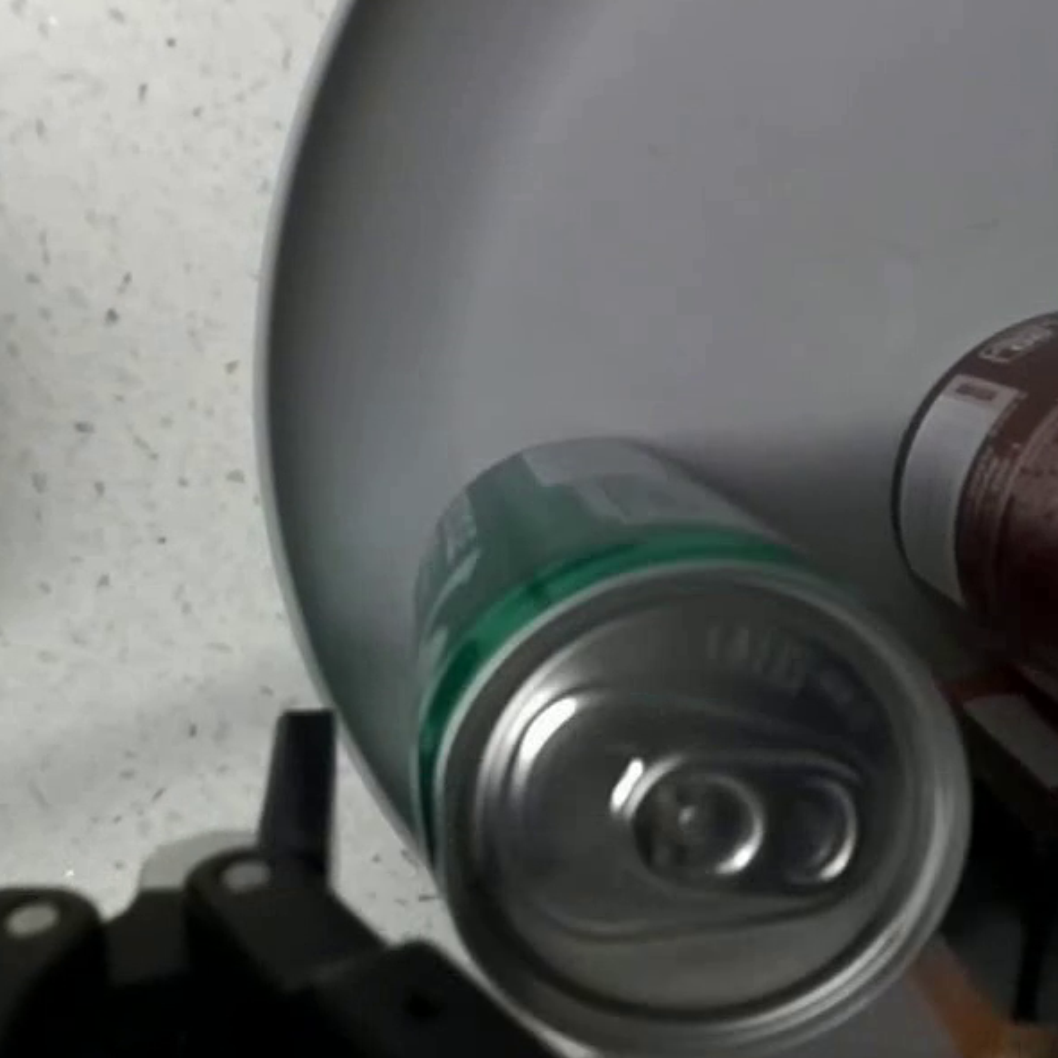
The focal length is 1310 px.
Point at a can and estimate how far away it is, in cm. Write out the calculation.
Location: (691, 799)
Edges: (418, 743), (962, 748)
Size in pixels = √((962 − 418)² + (748 − 743)²) = 544 px
Physical size ≈ 5.6 cm
Distance = focal length × physical size / size in pixels = 1310 × 5.6 / 544 = 13.5 cm
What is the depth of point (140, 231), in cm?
22.1
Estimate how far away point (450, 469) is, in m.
0.226
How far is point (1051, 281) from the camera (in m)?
0.215
